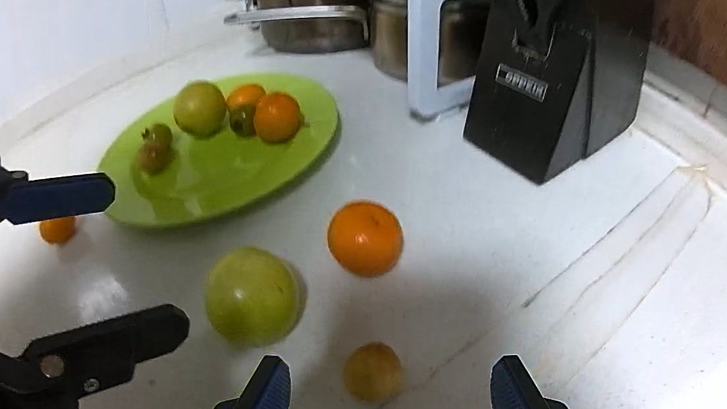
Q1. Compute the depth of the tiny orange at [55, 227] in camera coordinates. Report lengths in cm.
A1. Its depth is about 23.9 cm.

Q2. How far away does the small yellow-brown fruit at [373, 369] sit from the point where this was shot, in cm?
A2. Roughly 17.0 cm from the viewpoint.

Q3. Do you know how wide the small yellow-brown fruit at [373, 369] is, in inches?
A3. roughly 1.1 in

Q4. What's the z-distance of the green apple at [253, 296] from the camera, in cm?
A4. Its depth is about 17.6 cm.

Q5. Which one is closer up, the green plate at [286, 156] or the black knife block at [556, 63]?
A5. Should be the black knife block.

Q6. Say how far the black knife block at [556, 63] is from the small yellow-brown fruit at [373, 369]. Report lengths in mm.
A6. About 212 mm apart.

